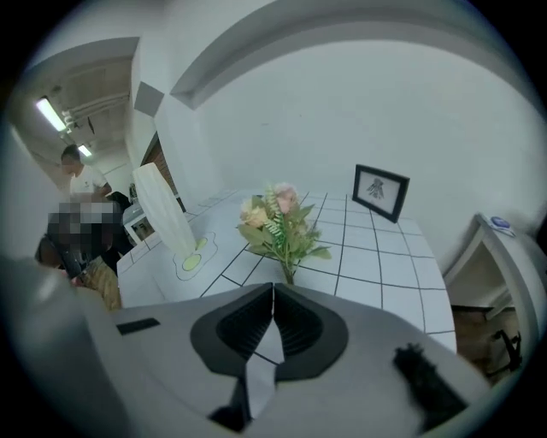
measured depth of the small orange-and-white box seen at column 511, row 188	not in frame
depth of pixel column 279, row 109	17 in
the flowers seen at column 278, row 225 camera distance	7 in
dist pixel column 270, row 211 to pixel column 161, row 271	11 in
